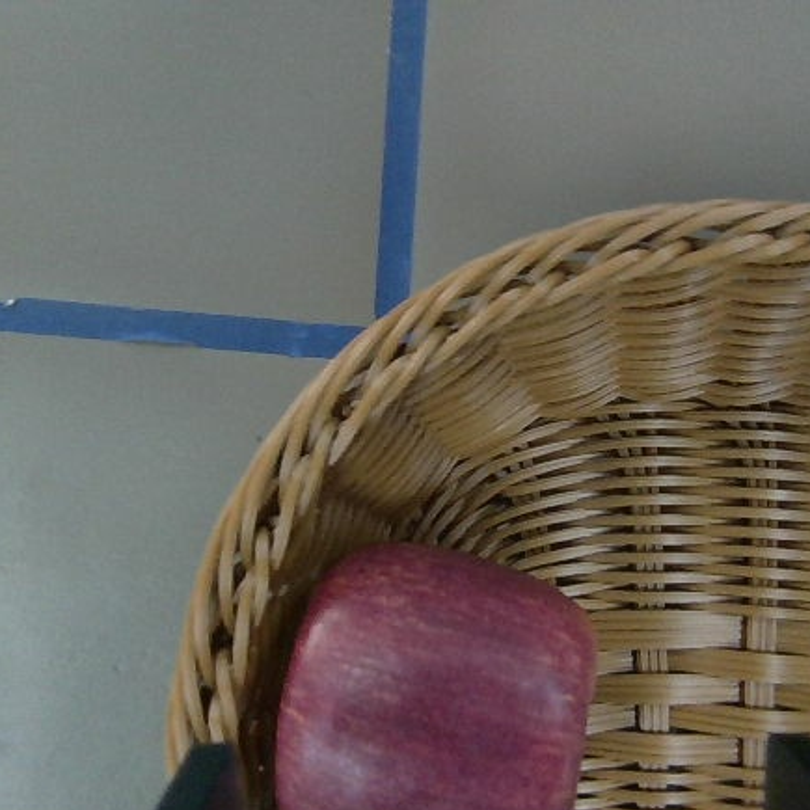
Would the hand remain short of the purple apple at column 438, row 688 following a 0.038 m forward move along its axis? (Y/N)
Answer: N.
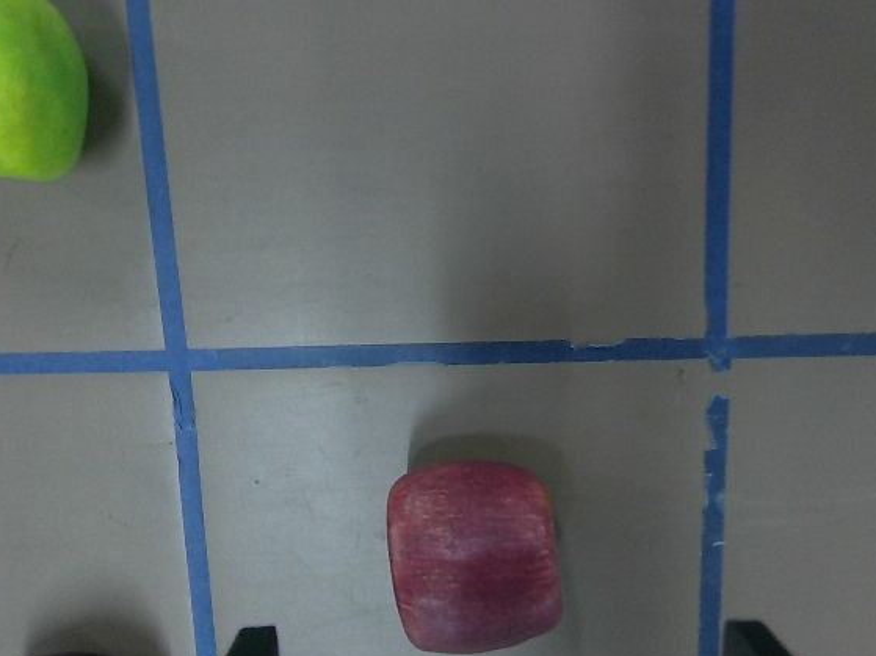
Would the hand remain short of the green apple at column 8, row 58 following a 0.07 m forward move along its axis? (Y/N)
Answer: Y.
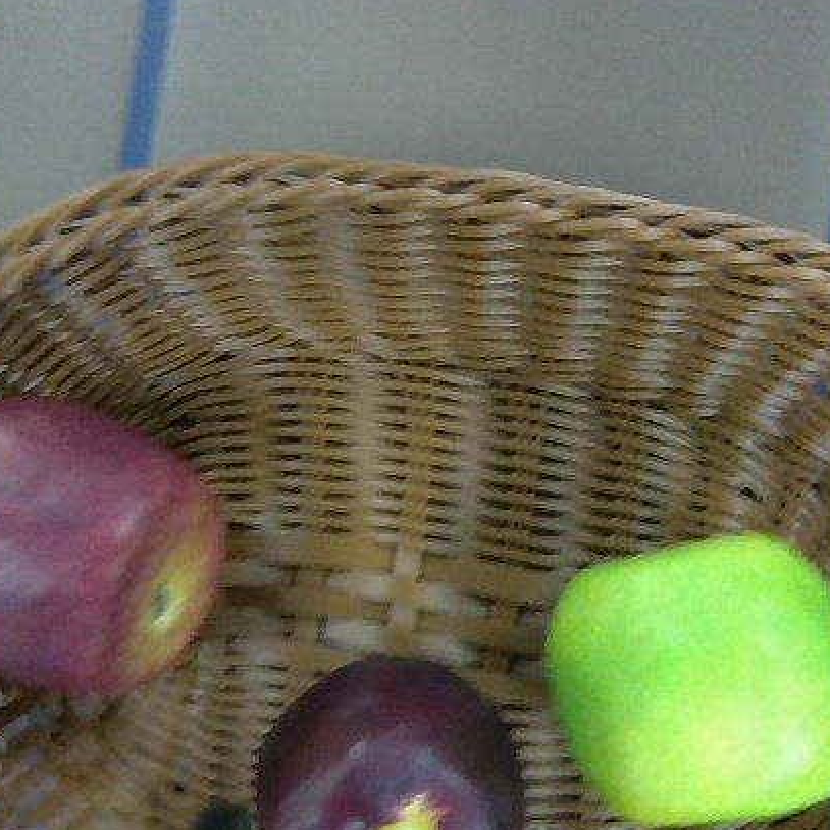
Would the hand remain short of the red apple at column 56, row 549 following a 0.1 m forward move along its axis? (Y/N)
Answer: N.
